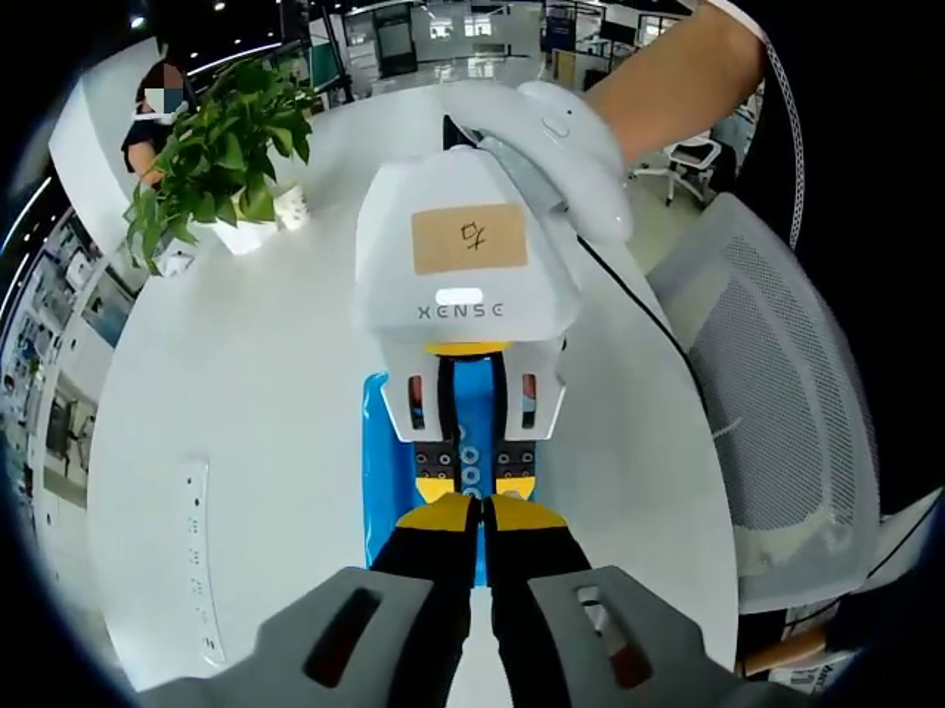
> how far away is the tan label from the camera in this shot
approximately 0.065 meters
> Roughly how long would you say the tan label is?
approximately 0.025 meters
